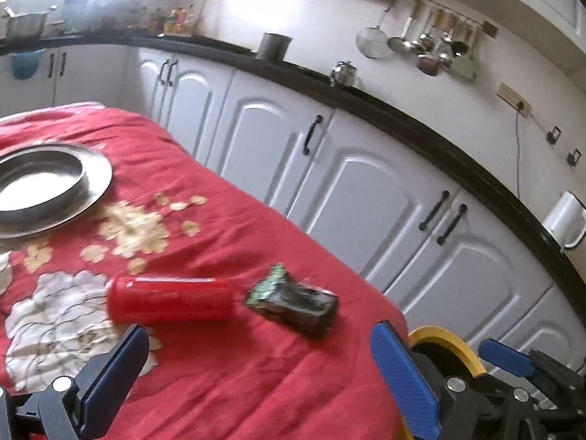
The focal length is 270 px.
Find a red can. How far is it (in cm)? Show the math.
Location: (171, 299)
Opposite edges: (170, 276), (170, 323)
Size in pixels = 323 - 276 = 47 px
Actual size ≈ 3.3 cm
Depth = focal length × actual size / size in pixels = 270 × 3.3 / 47 = 19.0 cm
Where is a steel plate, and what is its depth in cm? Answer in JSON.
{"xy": [35, 188], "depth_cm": 22.7}
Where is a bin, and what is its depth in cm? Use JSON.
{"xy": [450, 348], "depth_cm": 36.7}
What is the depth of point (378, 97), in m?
1.007
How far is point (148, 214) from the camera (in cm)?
25.6
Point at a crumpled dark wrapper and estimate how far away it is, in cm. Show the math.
Location: (294, 304)
Opposite edges: (258, 282), (332, 323)
Size in pixels = √((332 - 258)² + (323 - 282)²) = 85 px
Actual size ≈ 7.5 cm
Depth = focal length × actual size / size in pixels = 270 × 7.5 / 85 = 23.8 cm
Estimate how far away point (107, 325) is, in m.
0.166
